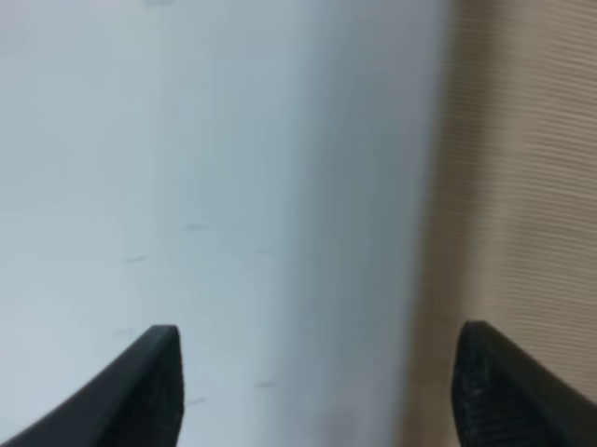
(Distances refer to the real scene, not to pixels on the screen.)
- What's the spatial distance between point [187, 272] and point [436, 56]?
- 15.3 cm.
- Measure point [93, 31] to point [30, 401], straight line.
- 18.5 cm.
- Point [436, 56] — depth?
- 25.4 cm.
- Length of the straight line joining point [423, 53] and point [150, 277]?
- 16.6 cm.
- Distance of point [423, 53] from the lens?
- 25.5 cm.
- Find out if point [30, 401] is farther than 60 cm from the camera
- No.
